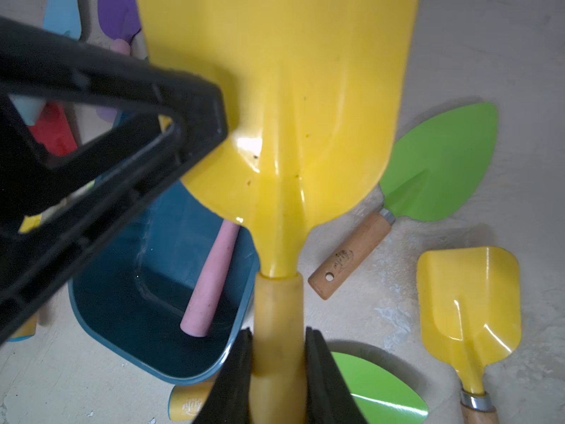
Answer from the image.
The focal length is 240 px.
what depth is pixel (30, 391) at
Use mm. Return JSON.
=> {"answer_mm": 292}
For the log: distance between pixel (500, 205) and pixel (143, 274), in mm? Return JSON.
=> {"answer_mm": 351}
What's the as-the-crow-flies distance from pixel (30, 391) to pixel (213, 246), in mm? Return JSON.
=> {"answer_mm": 310}
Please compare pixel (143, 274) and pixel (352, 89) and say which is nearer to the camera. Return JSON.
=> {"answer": "pixel (352, 89)"}
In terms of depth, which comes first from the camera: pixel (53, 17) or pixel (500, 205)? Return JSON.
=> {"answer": "pixel (500, 205)"}
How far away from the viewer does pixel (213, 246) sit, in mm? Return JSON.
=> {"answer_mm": 228}
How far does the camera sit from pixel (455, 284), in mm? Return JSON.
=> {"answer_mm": 189}
